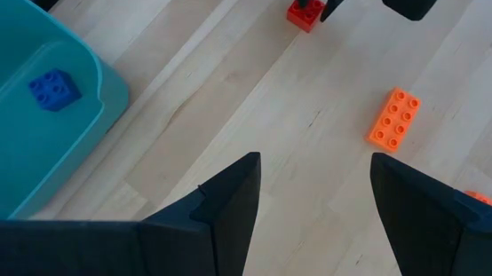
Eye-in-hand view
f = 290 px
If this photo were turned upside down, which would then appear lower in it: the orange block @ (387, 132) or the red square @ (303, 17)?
the red square
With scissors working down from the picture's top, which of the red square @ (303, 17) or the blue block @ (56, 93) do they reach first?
the red square
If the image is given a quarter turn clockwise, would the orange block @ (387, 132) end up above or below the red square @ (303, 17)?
below
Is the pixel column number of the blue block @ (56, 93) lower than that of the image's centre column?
yes
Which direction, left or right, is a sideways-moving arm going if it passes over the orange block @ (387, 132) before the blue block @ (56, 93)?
left
